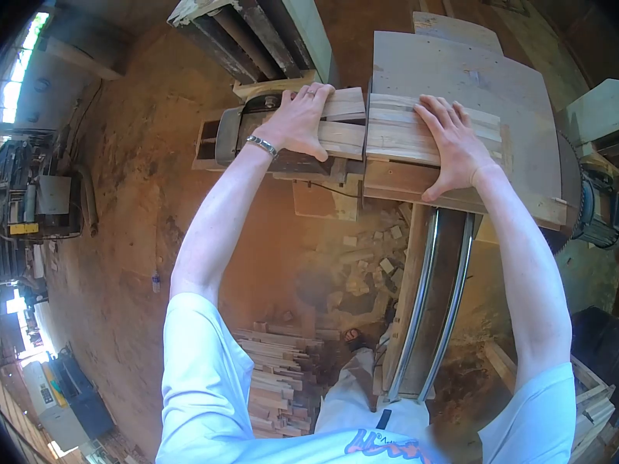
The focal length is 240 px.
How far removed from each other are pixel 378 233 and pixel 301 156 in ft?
2.580

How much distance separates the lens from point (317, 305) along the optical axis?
4.047 ft

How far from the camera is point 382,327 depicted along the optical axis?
115.7 cm

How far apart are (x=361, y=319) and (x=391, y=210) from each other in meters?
0.591

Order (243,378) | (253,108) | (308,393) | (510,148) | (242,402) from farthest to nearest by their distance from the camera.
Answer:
(308,393) > (253,108) > (510,148) > (243,378) > (242,402)

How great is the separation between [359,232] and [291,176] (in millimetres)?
504

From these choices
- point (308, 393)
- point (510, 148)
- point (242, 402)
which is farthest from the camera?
point (308, 393)

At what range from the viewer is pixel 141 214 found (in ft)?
5.358

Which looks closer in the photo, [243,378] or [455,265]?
[243,378]

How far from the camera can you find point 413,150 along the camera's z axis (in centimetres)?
34.5

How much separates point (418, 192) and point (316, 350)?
3.060 feet

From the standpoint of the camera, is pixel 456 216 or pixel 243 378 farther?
pixel 456 216

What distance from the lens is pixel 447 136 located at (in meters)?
0.300

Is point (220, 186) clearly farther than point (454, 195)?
No

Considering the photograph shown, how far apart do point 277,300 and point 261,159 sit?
1104 mm

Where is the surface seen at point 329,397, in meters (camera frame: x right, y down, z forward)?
(0.064, 0.562, 0.664)

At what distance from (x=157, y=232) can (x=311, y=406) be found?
5.273ft

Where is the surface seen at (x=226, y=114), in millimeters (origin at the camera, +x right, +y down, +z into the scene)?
(-203, -288, 507)

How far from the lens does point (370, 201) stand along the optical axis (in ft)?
3.834

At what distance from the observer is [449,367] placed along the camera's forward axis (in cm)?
103.1

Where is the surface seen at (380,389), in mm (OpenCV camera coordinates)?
(210, 470, 575)

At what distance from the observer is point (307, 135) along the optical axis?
35.2cm

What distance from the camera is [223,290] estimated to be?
1.381 meters
